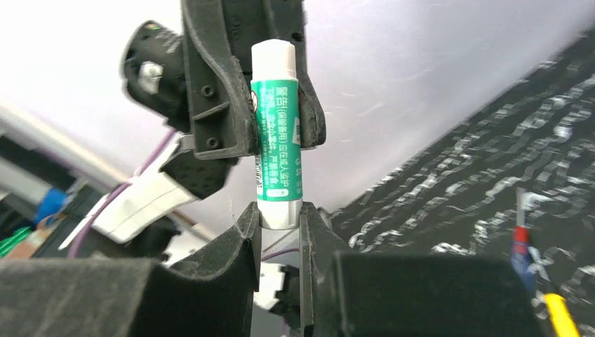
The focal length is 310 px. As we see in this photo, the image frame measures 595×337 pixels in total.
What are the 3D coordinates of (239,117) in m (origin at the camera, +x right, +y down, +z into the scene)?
(-0.023, -0.021, 0.121)

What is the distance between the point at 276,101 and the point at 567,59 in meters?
0.724

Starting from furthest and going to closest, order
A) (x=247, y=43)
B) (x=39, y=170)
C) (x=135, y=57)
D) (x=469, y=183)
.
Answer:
(x=39, y=170), (x=469, y=183), (x=135, y=57), (x=247, y=43)

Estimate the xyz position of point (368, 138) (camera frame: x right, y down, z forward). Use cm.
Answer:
(16.8, -7.9, 73.2)

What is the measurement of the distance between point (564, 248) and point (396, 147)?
1.315 feet

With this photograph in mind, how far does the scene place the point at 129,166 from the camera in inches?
28.76

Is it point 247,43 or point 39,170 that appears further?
point 39,170

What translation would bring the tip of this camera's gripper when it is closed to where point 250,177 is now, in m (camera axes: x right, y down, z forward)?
(-0.110, -0.002, 0.613)

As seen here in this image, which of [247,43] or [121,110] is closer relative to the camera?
[247,43]

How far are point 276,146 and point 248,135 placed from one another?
12 millimetres

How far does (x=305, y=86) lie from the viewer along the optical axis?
0.134m

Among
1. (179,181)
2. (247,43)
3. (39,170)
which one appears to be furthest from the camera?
(39,170)

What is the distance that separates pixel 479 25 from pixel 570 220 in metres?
0.418

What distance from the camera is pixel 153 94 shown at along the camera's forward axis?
10.20 inches

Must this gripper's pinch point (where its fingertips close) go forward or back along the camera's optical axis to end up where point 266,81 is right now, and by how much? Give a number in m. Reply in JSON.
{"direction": "back", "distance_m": 0.032}

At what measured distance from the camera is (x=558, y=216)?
0.422 meters

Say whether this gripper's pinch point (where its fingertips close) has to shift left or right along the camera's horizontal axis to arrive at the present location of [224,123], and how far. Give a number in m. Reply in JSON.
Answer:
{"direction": "left", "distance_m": 0.034}

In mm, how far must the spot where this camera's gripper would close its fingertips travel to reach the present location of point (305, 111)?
50

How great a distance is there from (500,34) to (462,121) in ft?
0.618

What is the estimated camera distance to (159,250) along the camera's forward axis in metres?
0.466

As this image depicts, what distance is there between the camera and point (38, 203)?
2527 mm

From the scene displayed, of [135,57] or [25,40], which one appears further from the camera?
[25,40]

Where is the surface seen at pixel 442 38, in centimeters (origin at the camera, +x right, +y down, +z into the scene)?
(29.7, -27.5, 62.1)

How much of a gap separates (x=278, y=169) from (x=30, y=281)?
9.1 centimetres

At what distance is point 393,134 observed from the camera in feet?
2.398

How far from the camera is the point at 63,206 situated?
8.028 feet

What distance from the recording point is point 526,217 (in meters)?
0.451
